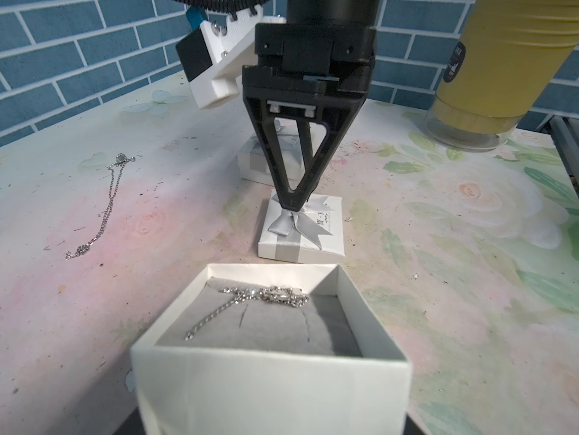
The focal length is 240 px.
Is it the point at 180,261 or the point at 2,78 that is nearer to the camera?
the point at 180,261

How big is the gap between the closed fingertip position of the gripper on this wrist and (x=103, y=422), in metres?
0.124

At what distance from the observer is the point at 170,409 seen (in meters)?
0.059

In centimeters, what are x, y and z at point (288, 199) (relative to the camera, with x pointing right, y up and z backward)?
(-0.2, 1.1, -17.1)

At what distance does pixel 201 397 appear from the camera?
0.196 feet

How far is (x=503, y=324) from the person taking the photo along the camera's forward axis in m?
0.198

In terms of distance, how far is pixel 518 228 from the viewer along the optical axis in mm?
273

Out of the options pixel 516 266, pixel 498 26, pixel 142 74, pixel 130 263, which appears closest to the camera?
pixel 130 263

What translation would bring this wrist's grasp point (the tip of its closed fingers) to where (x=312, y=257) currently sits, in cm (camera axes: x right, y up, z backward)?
(2.8, 2.3, -12.1)

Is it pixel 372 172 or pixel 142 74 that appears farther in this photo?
pixel 142 74

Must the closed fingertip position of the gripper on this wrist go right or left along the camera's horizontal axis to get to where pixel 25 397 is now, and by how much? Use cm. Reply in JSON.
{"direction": "left", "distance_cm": 15.8}

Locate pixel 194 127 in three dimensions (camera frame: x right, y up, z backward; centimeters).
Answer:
(-15.2, 13.3, -38.1)

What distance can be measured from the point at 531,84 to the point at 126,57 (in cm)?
63.7

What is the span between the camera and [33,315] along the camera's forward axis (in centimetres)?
16.6

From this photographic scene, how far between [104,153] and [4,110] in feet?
0.579

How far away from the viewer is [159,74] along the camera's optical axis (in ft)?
1.806

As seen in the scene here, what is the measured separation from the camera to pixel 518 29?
0.289 meters

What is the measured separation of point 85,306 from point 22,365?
0.154ft

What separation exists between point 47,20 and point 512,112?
657mm

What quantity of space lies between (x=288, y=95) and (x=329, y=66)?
24 millimetres

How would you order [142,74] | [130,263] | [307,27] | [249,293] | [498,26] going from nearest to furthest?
[307,27], [249,293], [130,263], [498,26], [142,74]

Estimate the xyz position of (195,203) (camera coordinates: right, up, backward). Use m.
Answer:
(-0.104, 0.013, -0.261)

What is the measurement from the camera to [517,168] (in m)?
0.352

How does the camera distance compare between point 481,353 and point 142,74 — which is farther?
point 142,74

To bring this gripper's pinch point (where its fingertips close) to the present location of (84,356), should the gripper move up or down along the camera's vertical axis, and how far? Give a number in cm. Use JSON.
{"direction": "down", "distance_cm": 3.4}

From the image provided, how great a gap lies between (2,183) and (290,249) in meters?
0.361

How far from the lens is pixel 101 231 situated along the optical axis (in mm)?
226
